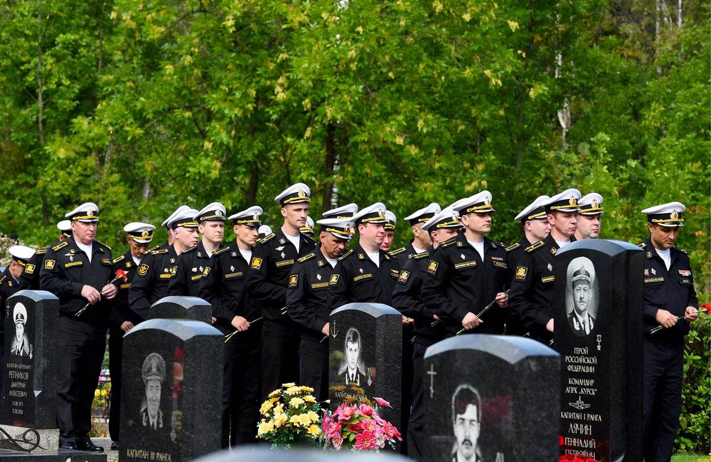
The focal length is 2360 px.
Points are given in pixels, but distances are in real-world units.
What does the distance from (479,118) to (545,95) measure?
3562 millimetres

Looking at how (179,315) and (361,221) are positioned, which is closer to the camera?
(179,315)

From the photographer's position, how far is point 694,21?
74.7 meters

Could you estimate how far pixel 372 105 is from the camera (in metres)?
40.8

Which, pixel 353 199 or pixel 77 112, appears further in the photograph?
pixel 77 112

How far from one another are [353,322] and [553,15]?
3223 centimetres

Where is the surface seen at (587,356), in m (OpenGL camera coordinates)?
(1.76, -0.95, -17.91)

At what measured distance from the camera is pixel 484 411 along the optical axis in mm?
12828

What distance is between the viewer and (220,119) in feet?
140

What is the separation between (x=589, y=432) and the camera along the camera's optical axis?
17.7 m

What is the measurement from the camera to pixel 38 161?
64375 mm

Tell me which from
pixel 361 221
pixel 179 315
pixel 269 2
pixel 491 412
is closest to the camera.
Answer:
pixel 491 412

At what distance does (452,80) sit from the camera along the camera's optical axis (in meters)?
42.4

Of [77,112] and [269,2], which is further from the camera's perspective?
[77,112]

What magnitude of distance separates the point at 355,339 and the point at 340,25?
19.8 meters

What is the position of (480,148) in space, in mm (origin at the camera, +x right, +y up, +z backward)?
(2599, 1702, -49000)

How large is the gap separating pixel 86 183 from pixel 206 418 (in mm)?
42684

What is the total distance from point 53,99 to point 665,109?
16187mm

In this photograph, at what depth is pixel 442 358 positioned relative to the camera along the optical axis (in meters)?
13.3

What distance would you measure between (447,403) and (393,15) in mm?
29647

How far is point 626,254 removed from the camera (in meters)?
17.9

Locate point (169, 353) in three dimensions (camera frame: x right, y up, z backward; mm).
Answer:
(-1261, -828, -15992)

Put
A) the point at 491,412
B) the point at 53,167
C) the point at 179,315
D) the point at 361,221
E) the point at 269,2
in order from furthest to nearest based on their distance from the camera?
1. the point at 53,167
2. the point at 269,2
3. the point at 361,221
4. the point at 179,315
5. the point at 491,412
